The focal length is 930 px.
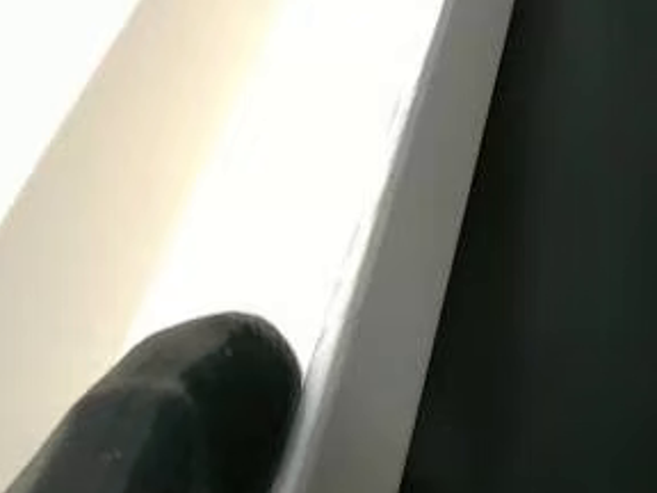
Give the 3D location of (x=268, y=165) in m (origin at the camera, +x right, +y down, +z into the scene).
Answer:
(-0.010, -0.015, 0.169)

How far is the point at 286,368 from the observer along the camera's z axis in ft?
0.319

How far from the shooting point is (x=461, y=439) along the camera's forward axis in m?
0.133

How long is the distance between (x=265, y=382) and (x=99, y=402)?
0.018 m

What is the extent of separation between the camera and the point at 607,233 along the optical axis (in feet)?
0.499

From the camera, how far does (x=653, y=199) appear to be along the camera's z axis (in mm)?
154

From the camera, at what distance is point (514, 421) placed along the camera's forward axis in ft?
0.435

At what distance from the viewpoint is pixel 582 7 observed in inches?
7.49

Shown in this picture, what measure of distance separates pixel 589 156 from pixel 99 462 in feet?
0.391

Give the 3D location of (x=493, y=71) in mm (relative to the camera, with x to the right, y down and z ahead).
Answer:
(32, -33, 173)

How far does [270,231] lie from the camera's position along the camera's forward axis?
0.525ft

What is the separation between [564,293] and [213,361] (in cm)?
7.7

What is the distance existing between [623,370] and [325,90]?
3.07 inches

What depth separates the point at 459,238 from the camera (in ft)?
0.519

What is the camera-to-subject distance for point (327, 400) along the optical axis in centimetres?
9.7

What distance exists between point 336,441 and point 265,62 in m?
0.101

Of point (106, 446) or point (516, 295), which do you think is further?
point (516, 295)

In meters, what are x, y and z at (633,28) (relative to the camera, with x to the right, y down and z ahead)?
(0.062, -0.044, 0.183)

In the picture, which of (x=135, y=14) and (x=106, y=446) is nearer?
(x=106, y=446)
